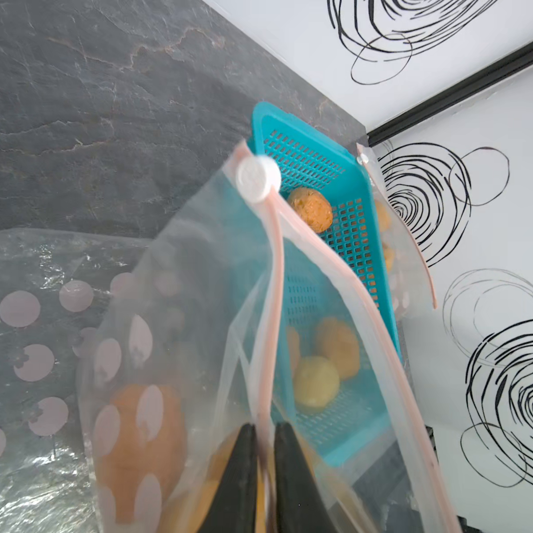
### Work out how much the end effector should move sideways and vertically to point at the teal basket near (x=317, y=165). Use m.
0.078 m right; 0.019 m up

### Ignoring left-right and up-down, how far ahead of the fingers along the approach axis is the teal basket near (x=317, y=165), in m?
0.381 m

